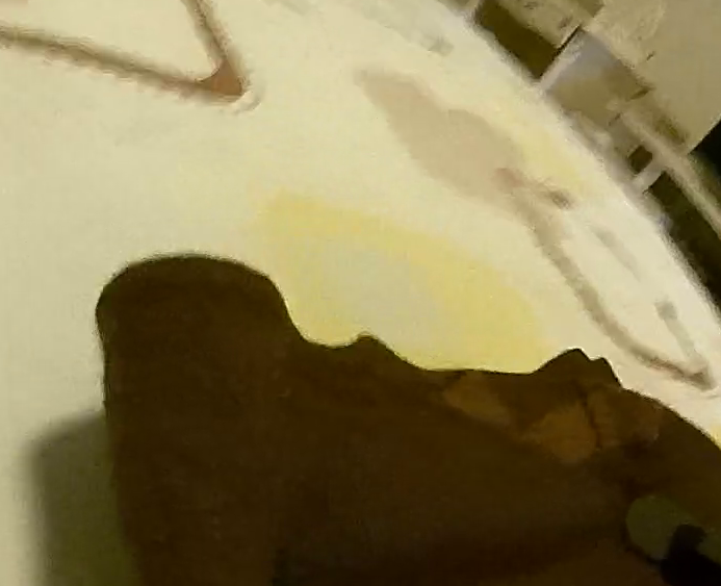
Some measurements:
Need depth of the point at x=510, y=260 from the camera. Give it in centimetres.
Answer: 40.1cm
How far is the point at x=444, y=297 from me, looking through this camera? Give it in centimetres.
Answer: 31.2cm
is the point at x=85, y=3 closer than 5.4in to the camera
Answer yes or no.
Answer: no
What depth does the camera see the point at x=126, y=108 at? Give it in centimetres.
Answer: 26.5cm
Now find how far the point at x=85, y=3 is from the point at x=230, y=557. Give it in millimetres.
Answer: 354mm
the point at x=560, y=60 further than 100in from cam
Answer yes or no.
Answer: no
